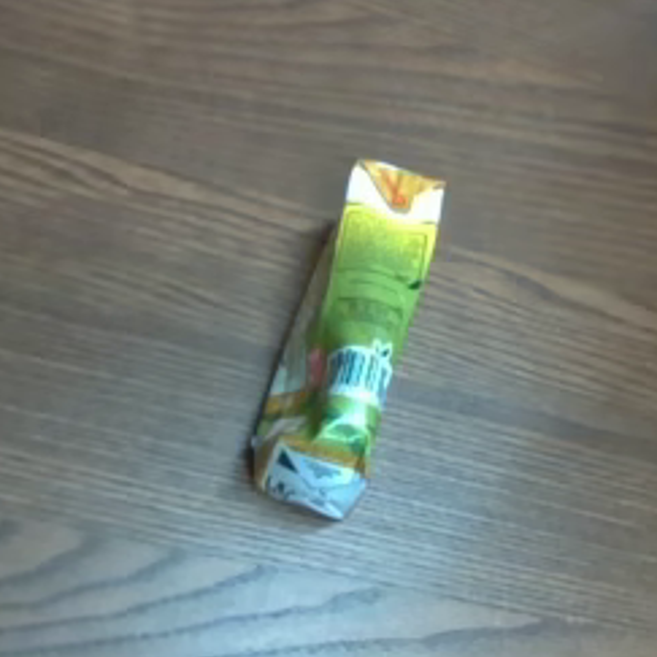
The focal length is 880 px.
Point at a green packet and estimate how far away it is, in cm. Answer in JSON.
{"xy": [317, 431], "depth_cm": 30.8}
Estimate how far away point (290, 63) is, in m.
0.412
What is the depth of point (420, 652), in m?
0.347
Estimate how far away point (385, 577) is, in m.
0.352
